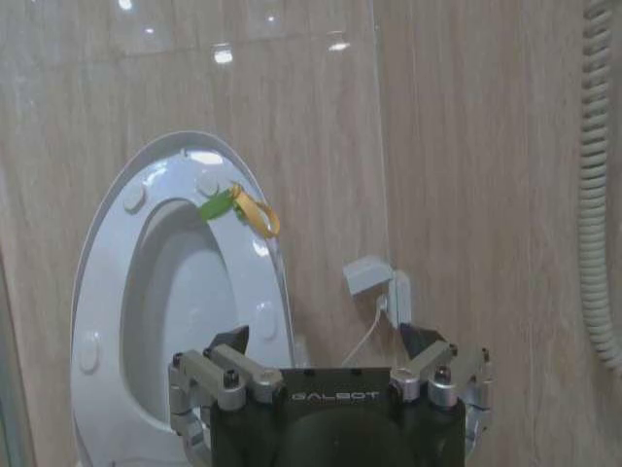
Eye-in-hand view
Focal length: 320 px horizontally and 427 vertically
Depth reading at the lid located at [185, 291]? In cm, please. Roughly 63.5 centimetres from the viewpoint.
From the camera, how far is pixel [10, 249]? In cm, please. Depth: 87.4 centimetres.
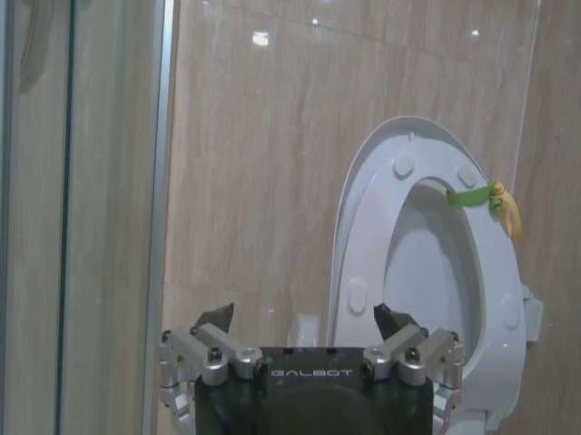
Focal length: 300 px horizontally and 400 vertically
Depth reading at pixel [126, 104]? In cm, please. Roughly 71.4 centimetres from the viewpoint.
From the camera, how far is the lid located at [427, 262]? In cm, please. Depth: 64.2 centimetres.
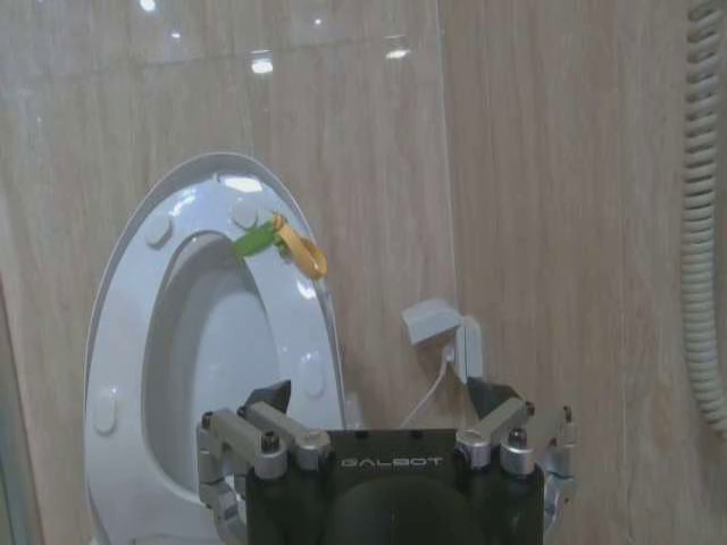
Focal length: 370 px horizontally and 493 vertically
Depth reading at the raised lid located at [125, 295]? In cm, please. Roughly 55.4 centimetres from the viewpoint.
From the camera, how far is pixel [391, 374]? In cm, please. Depth: 97.6 centimetres.
